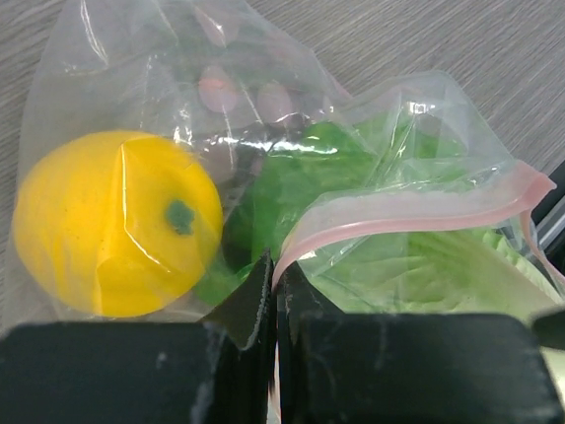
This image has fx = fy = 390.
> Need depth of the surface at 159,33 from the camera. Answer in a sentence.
Measured from the camera, the surface at 159,33 is 21.0 cm away.
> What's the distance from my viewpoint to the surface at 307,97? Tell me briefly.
The depth of the surface at 307,97 is 24.0 cm.
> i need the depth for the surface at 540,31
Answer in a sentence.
Relative to the camera, the surface at 540,31 sits at a depth of 33.6 cm.
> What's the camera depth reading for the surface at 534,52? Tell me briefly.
The camera depth at the surface at 534,52 is 33.4 cm.
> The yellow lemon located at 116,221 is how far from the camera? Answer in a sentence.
In this image, the depth of the yellow lemon located at 116,221 is roughly 13.8 cm.
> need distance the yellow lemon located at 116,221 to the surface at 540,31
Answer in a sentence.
The segment joining the yellow lemon located at 116,221 and the surface at 540,31 has a length of 38.5 cm.
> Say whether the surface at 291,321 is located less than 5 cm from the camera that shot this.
No.
